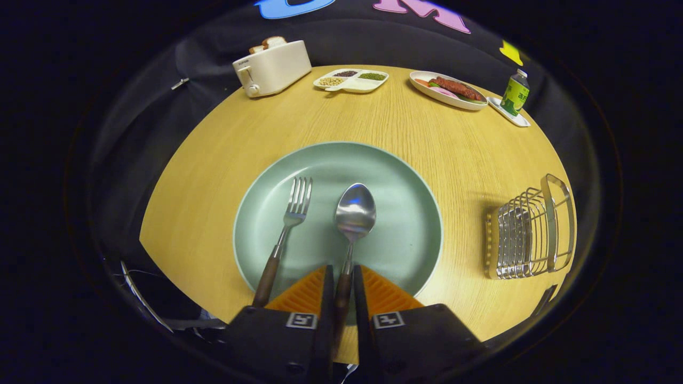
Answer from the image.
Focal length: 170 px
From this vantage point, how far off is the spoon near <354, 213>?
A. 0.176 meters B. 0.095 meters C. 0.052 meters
A
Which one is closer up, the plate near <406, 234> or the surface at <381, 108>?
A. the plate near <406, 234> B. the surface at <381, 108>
A
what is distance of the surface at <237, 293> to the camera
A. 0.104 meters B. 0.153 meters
B
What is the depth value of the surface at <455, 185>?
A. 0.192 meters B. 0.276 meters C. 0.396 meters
A
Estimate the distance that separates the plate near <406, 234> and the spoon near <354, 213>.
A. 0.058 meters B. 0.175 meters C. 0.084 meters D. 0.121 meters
A
